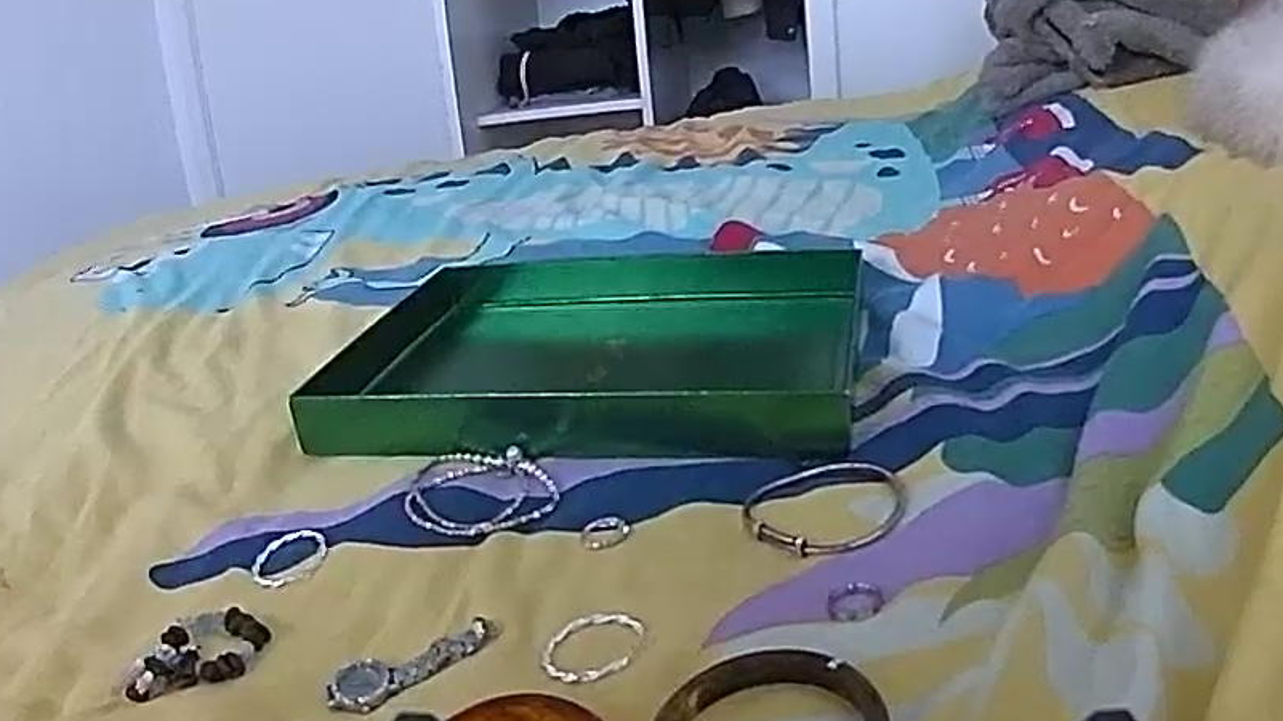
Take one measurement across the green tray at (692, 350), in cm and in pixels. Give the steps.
Real size ≈ 31.2 cm
Edge pixels: (340, 353), (854, 353)
Size in the image = 854 - 340 = 514 px
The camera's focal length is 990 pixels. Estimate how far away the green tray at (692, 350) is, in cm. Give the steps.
Distance from the camera = focal length × real size / size in the image = 990 × 31.2 / 514 = 60.1 cm
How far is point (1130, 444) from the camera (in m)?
0.396
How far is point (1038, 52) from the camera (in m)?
0.966
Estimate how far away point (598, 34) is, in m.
1.848
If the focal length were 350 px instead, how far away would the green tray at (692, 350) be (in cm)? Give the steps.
Distance from the camera = focal length × real size / size in the image = 350 × 31.2 / 514 = 21.2 cm
